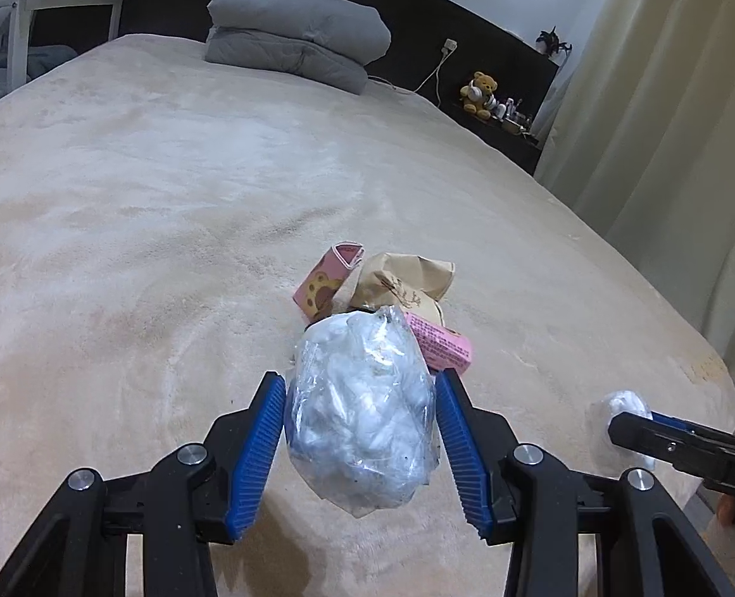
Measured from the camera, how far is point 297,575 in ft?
0.53

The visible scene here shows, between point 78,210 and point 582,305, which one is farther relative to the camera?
point 582,305

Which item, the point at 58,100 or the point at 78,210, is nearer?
the point at 78,210

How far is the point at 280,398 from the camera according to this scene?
0.11 m

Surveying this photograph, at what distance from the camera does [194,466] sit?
0.07 m

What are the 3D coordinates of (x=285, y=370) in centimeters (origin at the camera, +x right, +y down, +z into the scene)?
(-5.5, 4.8, 25.4)

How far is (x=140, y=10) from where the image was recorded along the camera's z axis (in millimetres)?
1152

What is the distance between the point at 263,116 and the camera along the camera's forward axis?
0.69m

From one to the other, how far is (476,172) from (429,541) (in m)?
0.85

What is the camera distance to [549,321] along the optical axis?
0.44 meters

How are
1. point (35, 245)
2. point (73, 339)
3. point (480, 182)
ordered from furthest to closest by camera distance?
1. point (480, 182)
2. point (35, 245)
3. point (73, 339)

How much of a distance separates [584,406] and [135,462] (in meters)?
0.38

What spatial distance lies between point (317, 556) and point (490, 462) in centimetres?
14.8

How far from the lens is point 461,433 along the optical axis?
89 millimetres

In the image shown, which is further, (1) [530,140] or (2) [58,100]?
(1) [530,140]

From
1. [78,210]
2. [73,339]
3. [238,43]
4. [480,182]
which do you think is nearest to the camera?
[73,339]

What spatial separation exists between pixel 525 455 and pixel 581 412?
31.8cm

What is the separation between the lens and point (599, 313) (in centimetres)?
51.5

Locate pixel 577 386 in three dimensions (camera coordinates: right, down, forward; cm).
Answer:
(21.8, 9.3, 35.9)

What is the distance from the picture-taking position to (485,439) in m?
0.09

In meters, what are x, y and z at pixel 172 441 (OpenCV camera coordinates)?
(-0.102, 0.076, 0.178)

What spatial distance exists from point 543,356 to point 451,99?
6.385 ft

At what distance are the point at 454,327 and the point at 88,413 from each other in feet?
0.99
